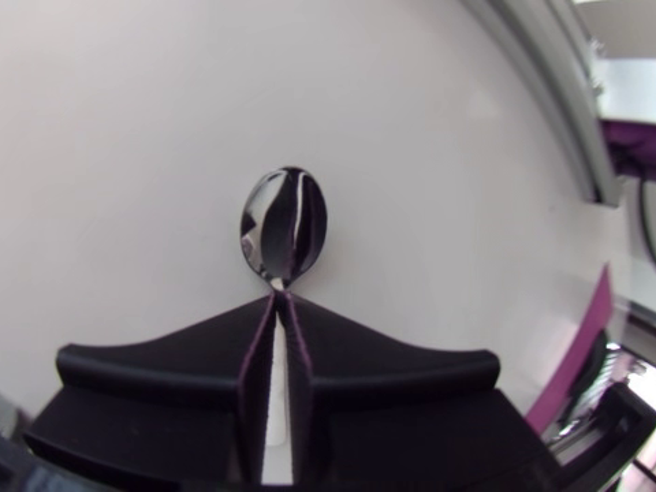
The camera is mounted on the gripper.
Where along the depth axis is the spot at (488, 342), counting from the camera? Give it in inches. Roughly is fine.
It's about 7in away.
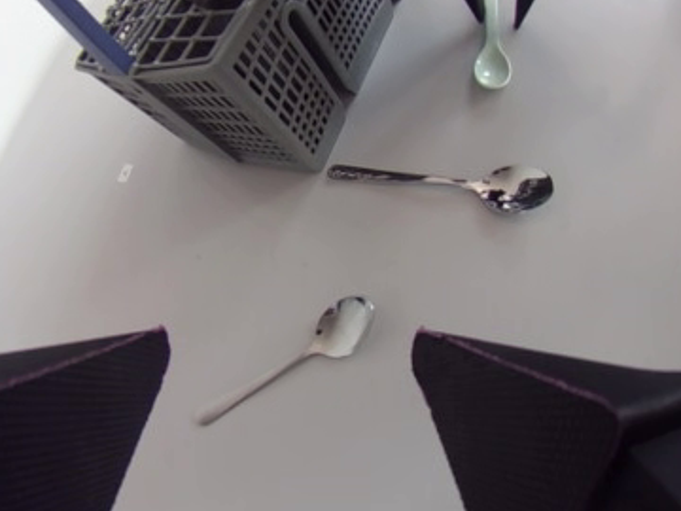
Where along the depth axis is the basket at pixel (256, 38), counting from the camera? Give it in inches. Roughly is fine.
It's about 7in away.
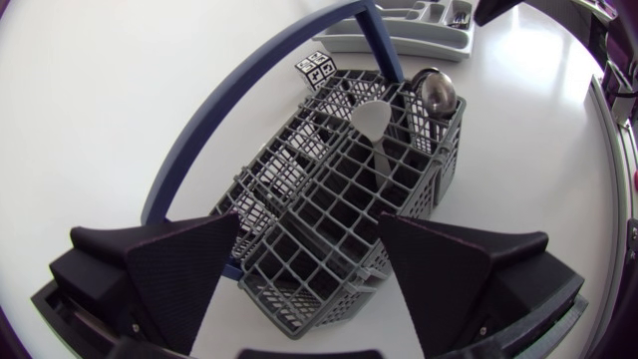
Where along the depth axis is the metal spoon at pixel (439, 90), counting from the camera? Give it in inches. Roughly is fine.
It's about 5in away.
